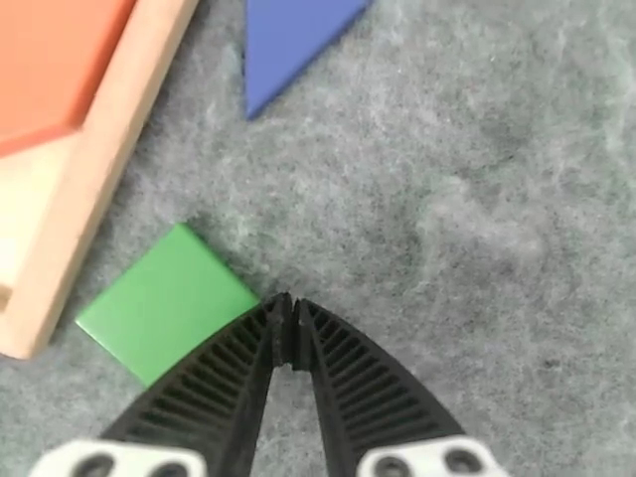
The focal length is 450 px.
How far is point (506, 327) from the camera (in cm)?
13.4
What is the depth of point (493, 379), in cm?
13.5
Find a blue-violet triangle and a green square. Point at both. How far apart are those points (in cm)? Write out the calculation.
Blue-violet triangle: pixel (289, 34), depth ≈ 11.5 cm
Green square: pixel (164, 313), depth ≈ 11.2 cm
Difference in the image plane ≈ 7.7 cm
Depth difference = 11.5 − 11.2 = 0.3 cm
Total distance = √(difference in the image plane² + depth difference²) = √(7.7² + 0.3²) = 7.7 cm
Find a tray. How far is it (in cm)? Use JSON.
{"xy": [94, 190], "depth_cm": 11.1}
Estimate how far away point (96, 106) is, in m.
0.110
